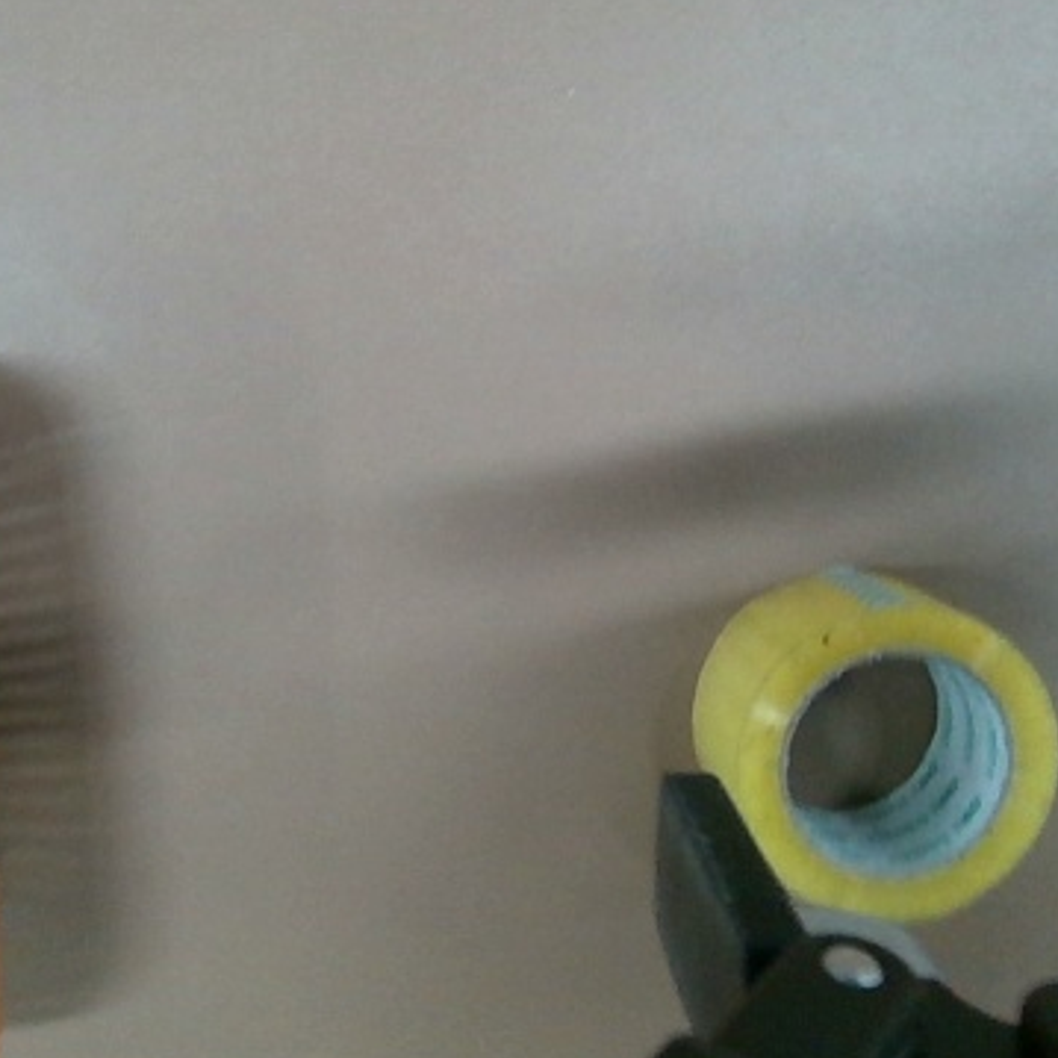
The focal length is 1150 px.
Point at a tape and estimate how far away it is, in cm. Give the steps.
Location: (912, 853)
Opposite edges: (782, 591), (987, 890)
Size in the image = sqrt((987 - 782)^2 + (890 - 591)^2) = 363 px
Real size ≈ 12.0 cm
Depth = focal length * real size / size in the image = 1150 * 12.0 / 363 = 38.0 cm
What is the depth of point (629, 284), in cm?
40.5
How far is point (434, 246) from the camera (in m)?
0.402
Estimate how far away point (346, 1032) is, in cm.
42.7
